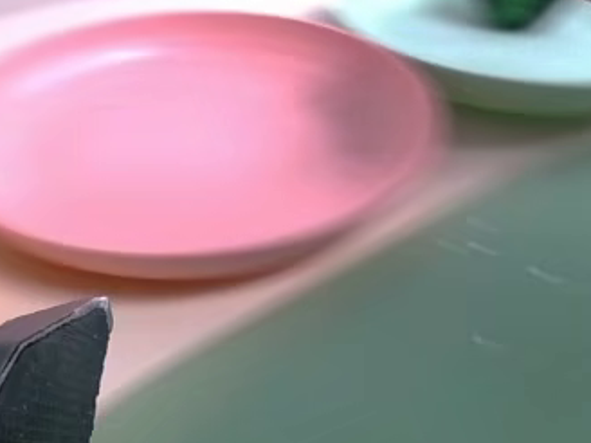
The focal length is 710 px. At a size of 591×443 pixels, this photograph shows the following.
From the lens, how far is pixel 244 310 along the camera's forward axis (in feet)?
0.731

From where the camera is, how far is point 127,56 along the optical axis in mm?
349

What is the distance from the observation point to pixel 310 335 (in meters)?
0.212

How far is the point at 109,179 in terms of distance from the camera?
281 mm

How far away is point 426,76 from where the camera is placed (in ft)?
1.055

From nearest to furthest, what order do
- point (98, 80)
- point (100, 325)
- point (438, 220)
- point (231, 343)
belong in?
point (100, 325), point (231, 343), point (438, 220), point (98, 80)

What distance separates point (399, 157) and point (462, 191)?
28mm

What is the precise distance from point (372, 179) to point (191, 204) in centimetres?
6.9

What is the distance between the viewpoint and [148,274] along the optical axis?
0.721 ft

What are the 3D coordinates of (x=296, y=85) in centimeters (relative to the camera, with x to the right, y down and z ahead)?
(0.0, -6.4, 34.3)

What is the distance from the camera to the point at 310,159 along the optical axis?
0.292m

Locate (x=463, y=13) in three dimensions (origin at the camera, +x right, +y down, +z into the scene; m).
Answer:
(0.098, -0.121, 0.421)

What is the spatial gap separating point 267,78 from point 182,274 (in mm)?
156

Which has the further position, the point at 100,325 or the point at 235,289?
the point at 235,289

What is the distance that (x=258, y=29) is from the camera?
1.170 ft

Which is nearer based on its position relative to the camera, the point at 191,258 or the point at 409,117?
the point at 191,258

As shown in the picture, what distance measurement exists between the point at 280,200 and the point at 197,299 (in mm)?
59

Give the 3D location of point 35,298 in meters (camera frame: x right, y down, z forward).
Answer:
(-0.083, 0.025, 0.226)

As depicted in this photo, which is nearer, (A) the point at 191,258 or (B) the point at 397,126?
(A) the point at 191,258

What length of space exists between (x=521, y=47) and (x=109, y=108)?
0.217 m

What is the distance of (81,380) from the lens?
88 mm

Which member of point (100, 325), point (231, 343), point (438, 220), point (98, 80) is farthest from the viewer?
point (98, 80)
